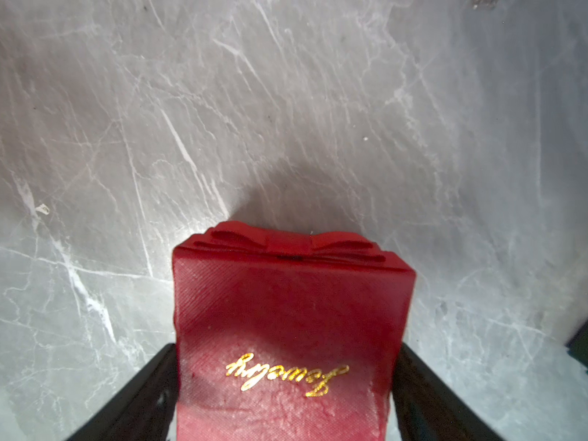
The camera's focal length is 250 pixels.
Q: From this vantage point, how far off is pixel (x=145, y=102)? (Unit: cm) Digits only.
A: 12.2
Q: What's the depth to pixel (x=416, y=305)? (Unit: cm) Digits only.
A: 14.2
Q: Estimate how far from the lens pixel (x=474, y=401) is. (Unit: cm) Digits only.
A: 15.5
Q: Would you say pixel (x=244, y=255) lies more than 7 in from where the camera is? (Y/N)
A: N
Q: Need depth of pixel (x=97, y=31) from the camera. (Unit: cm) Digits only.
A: 11.5
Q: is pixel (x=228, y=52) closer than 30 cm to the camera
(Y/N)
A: Y
